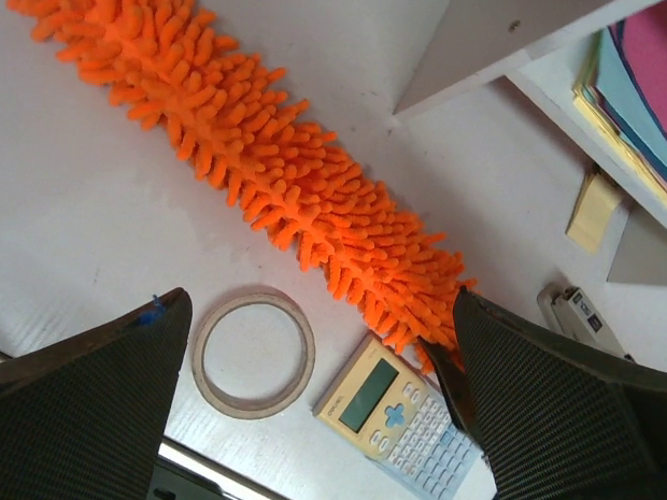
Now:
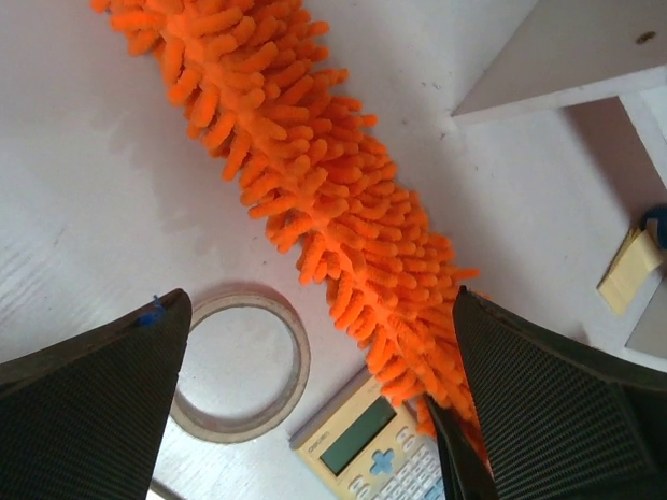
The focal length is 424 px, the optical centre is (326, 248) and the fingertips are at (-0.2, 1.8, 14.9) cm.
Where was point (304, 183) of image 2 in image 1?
[286, 198]
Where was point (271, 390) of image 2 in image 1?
[287, 370]
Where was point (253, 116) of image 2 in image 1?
[239, 158]
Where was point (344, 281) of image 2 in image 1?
[332, 263]
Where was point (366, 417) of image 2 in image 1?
[372, 379]
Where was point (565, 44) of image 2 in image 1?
[466, 38]
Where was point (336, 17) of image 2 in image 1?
[280, 60]
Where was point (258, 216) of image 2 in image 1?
[258, 228]
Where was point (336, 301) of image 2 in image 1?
[330, 279]
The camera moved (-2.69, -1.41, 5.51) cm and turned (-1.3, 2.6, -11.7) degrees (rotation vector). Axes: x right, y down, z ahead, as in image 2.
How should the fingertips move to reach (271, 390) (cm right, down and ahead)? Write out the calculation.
In image 1: (287, 370)
Lens distortion: small
Without the rotation = (287, 370) rotated by (1.3, -2.6, 11.7) degrees = (245, 348)
Disparity in y = 348 - 390 = -42 px
Pixels from centre = 348 - 248 = 100 px
Depth = (focal length · move down - pixels from centre · move ahead) / disparity = (424 · (-1.41) - 100 · 5.51) / (-42) = (-597.84 - 551) / (-42) = -1148.84 / (-42) = 27.4 cm
Right of the camera = (x - centre x) · depth / focal length = (271 - 326) · 27.4 / 424 = -3.6 cm
Down from the camera = (y - centre y) · depth / focal length = (390 - 248) · 27.4 / 424 = 9.2 cm
Offset = (right, down, depth) - fingertips = (-3.6, 9.2, 27.4) - (-0.2, 1.8, 14.9) = (-3.4, 7.4, 12.5) cm
Between the fingers? no
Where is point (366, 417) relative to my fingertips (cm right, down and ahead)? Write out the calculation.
In image 1: (372, 379)
Lens distortion: small
Without the rotation = (372, 379) rotated by (1.3, -2.6, 11.7) degrees = (326, 373)
Disparity in y = 373 - 417 = -44 px
Pixels from centre = 373 - 248 = 125 px
Depth = (focal length · move down - pixels from centre · move ahead) / disparity = (424 · (-1.41) - 125 · 5.51) / (-44) = (-597.84 - 688.75) / (-44) = -1286.59 / (-44) = 29.2 cm
Right of the camera = (x - centre x) · depth / focal length = (366 - 326) · 29.2 / 424 = 2.8 cm
Down from the camera = (y - centre y) · depth / focal length = (417 - 248) · 29.2 / 424 = 11.6 cm
Offset = (right, down, depth) - fingertips = (2.8, 11.6, 29.2) - (-0.2, 1.8, 14.9) = (3.0, 9.8, 14.3) cm
Between the fingers? no
